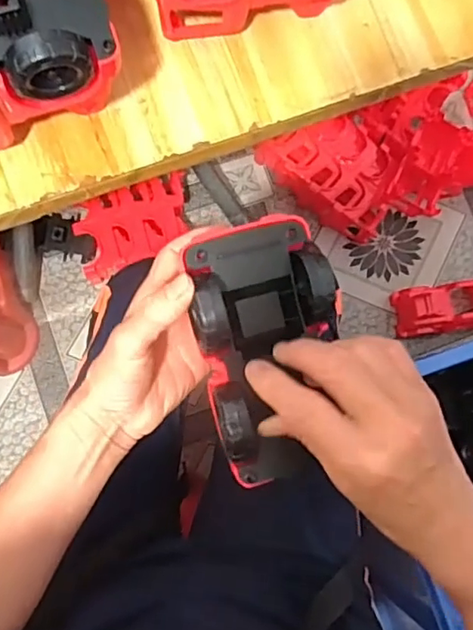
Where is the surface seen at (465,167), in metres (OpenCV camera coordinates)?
(0.359, -0.231, 0.898)

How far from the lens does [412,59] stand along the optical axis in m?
0.444

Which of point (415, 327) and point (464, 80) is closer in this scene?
point (415, 327)

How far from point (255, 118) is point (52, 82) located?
0.500ft

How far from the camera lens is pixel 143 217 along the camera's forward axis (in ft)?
2.931

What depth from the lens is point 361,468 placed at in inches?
10.39

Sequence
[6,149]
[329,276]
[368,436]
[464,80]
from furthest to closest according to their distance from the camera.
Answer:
[464,80] > [6,149] > [329,276] > [368,436]

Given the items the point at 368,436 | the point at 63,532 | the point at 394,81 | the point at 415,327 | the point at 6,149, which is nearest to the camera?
the point at 368,436

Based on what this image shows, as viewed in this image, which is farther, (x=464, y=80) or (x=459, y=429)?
(x=464, y=80)

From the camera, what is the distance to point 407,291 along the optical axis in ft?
3.099

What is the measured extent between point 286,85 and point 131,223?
0.504 m

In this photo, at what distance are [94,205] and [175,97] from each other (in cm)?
49.1

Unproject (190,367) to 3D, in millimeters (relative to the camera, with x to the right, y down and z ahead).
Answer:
(-33, 37, 396)

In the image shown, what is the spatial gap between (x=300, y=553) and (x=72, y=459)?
224 millimetres

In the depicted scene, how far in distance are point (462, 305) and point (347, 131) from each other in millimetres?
360

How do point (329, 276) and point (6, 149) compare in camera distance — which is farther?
point (6, 149)

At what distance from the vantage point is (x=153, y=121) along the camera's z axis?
417mm

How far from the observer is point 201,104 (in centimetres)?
42.1

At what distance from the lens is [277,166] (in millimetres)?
950

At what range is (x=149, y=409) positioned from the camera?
0.371 metres

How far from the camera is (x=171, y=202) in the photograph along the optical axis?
35.54 inches

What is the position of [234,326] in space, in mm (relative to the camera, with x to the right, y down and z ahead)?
(-1, 7, 338)

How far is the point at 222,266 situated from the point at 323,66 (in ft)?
0.668
